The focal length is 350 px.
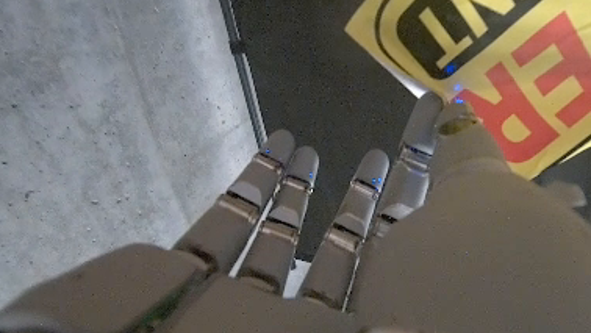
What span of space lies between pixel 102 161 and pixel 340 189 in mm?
463

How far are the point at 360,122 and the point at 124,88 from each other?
0.416m

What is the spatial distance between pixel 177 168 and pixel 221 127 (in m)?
0.158

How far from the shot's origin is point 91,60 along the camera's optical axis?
58.4cm

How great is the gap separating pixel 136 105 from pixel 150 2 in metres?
0.162

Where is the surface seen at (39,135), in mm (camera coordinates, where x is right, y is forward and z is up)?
(-337, 526, 33)

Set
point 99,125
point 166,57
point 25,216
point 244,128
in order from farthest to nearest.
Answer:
point 244,128, point 166,57, point 99,125, point 25,216

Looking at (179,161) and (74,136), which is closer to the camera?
(74,136)

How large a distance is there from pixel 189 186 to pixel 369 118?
405mm

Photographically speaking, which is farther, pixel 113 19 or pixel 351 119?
pixel 351 119

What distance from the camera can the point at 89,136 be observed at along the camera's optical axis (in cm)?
58.7

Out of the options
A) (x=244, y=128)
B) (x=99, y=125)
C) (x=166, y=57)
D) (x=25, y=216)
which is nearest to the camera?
(x=25, y=216)

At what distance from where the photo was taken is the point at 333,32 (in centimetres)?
65.5

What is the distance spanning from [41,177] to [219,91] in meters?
0.404

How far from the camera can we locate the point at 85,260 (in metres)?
0.588

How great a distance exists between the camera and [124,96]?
635mm

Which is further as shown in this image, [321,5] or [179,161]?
[179,161]

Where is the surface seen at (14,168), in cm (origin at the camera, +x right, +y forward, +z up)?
(-35.4, 50.2, -0.7)

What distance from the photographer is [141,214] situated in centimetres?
67.9

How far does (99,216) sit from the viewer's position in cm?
60.5

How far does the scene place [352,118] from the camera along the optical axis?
0.713 metres

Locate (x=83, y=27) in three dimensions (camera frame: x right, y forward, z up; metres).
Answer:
(-0.296, 0.573, 0.177)

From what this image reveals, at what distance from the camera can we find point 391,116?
666mm
